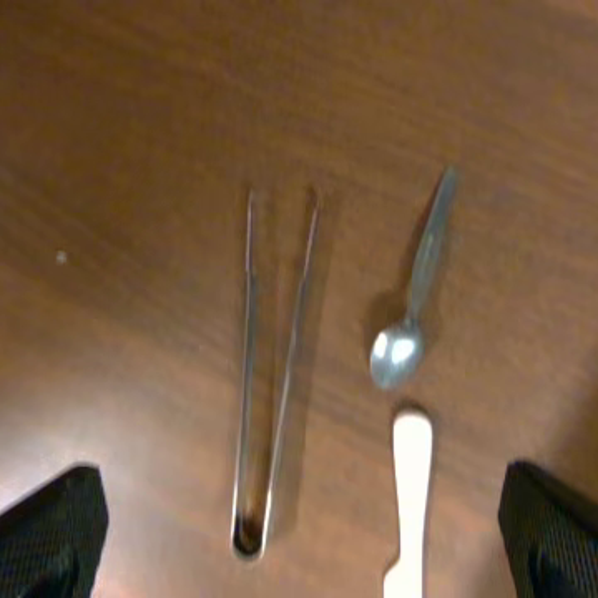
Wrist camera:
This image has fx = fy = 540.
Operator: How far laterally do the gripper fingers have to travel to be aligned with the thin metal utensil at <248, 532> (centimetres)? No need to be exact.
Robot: left by 4
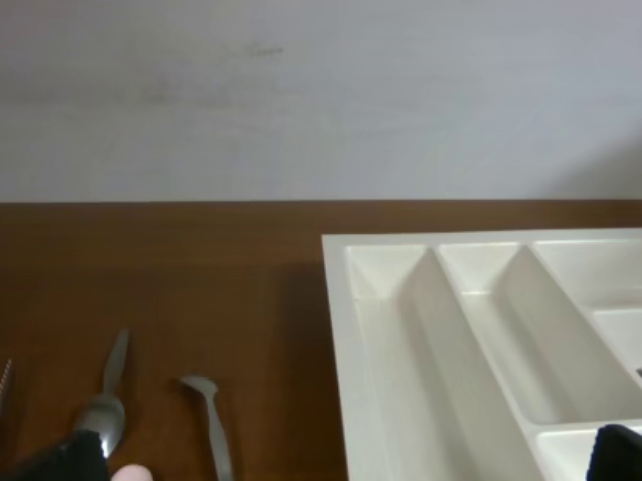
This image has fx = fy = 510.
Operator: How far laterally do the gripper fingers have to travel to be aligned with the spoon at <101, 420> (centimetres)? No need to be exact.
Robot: left by 15
